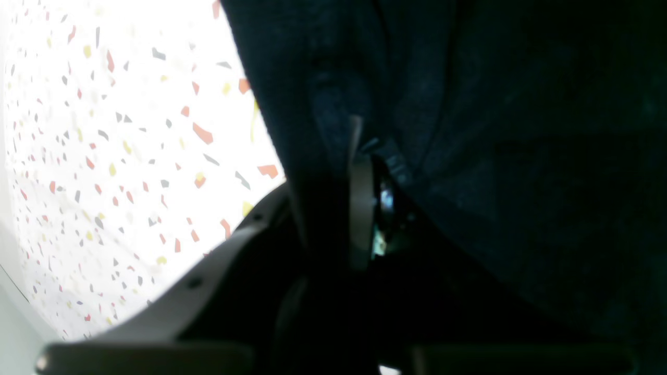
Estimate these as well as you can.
Quick one: depth of the spot at pixel column 113, row 207 (cm)? A rough figure will do. Leave out the unit. 25
What's the range from the camera to the spot at pixel column 406, row 148 (cm)? A rough figure will do. Leave out the unit. 12
Tell me the distance from the viewpoint to the spot at pixel column 32, row 268. Report lengths in cm. A rough figure will do. Leave out the unit. 38
In this picture, how far from the camera is the spot at pixel column 57, row 93 (cm)? A rough figure will do. Leave out the unit. 25
Tell me the distance from the viewpoint to the spot at pixel column 415, row 125. Report lengths in cm. A rough figure will do. Leave out the unit. 11
Say which is more distant from the camera: the spot at pixel column 15, row 29 or the spot at pixel column 192, row 223. spot at pixel column 15, row 29
